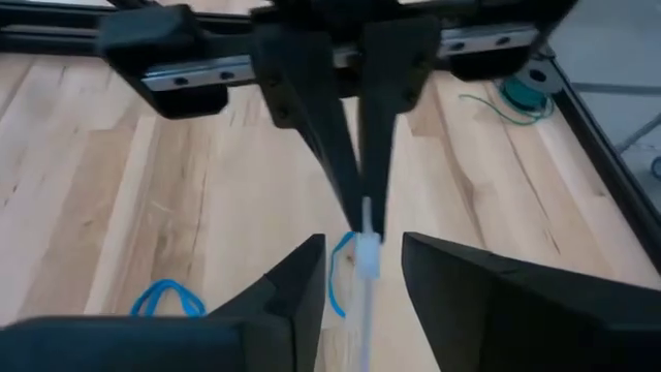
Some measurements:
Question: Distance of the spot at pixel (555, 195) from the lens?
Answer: It's about 378 millimeters away.

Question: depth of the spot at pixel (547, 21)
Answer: Roughly 138 millimeters from the viewpoint.

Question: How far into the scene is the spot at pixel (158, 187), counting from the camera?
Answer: I'd estimate 323 millimeters.

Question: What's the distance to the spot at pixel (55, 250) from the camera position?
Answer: About 280 millimeters.

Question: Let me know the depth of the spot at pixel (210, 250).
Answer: 297 millimeters, roughly.

